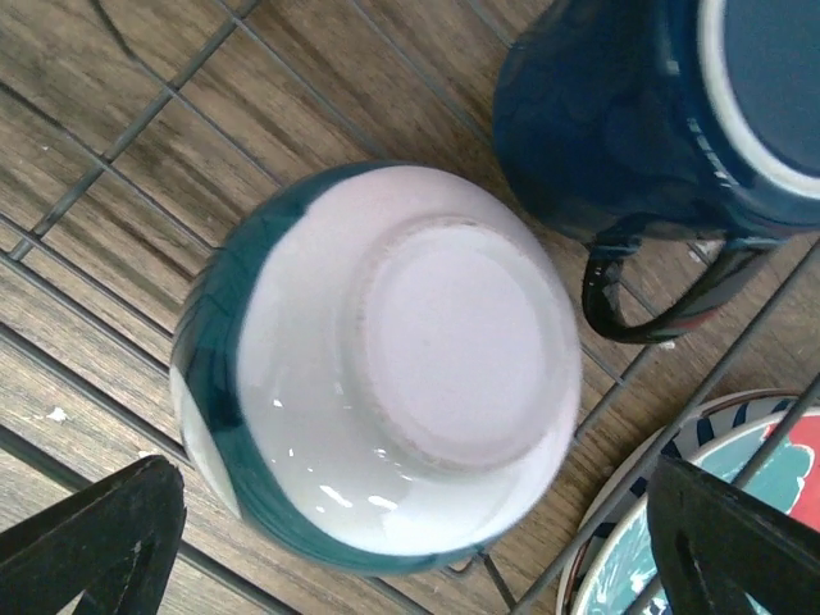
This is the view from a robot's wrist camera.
which direction does the plate at pixel (787, 481) have to move sideways to be centered in the pic? Format: JSON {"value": "left"}
If the bowl at pixel (377, 358) were slid to the plate at pixel (787, 481), which way would it move in the image, down or up? Format: JSON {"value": "down"}
Horizontal position check: is the plate at pixel (787, 481) right or left of the bowl at pixel (377, 358) in the image? Format: JSON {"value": "right"}
hey, quick one: if someone slid the plate at pixel (787, 481) over to the bowl at pixel (377, 358), would it be getting closer to the camera or farther from it? Format: JSON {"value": "closer"}
